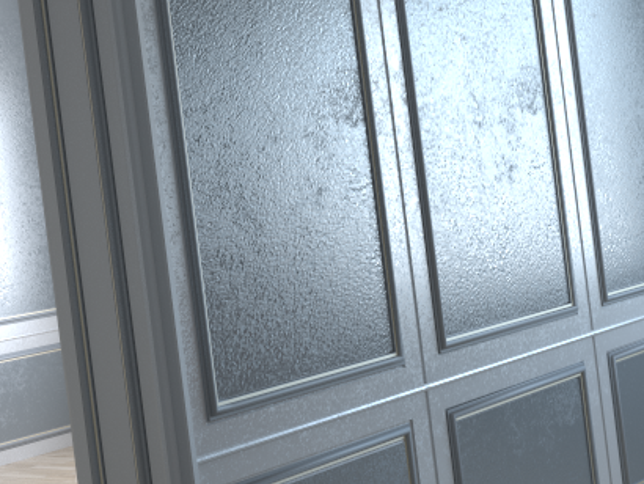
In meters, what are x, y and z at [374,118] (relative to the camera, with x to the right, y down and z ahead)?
(0.14, -0.34, 3.83)

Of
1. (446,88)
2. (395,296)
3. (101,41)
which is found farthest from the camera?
(446,88)

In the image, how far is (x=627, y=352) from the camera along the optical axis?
494 cm

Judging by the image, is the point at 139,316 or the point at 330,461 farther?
the point at 330,461

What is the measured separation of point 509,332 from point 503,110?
0.69 metres

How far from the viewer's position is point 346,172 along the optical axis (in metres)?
3.73

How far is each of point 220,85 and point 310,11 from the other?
0.44 metres

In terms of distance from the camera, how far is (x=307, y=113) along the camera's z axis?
11.9ft

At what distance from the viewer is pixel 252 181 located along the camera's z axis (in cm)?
341

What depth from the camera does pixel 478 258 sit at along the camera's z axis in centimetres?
423

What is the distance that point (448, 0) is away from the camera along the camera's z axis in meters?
4.22

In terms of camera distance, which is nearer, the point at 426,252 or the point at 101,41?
the point at 101,41

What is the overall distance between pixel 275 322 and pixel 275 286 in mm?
89

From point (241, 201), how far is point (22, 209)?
443 cm

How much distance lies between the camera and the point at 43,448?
754cm

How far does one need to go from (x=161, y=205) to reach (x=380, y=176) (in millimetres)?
879

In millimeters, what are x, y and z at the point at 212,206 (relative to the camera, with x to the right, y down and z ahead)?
(-258, -84, 3290)

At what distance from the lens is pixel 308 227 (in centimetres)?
358

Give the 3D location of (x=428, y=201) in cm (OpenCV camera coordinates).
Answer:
(30, -11, 401)

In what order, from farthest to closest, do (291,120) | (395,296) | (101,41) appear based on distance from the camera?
(395,296), (291,120), (101,41)

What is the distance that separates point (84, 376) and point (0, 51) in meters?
4.64

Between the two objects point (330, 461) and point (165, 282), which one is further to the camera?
point (330, 461)

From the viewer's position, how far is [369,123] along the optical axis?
3.83m
